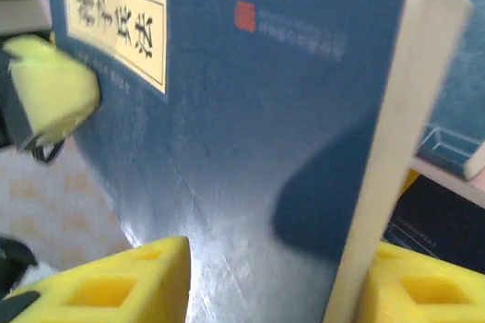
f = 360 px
- The small red stamp seen at (244, 16): how do the jaws need to move on all three axes to get there? Answer in a sentence.
- I'd say 5 millimeters to the left, 58 millimeters up and 11 millimeters forward.
- how much left or right till im lined up with the navy-blue book seen at (244, 138)
Tell me briefly.
- Something like 6 millimeters to the left.
- How much approach distance remains between the fingertips and the navy-blue book seen at (244, 138)? Tell me briefly.
- 6 millimeters ahead.
- How much up or down, in gripper terms, separates the jaws' aim from the navy-blue book seen at (244, 138)? Answer in a sentence.
- It's 30 millimeters up.
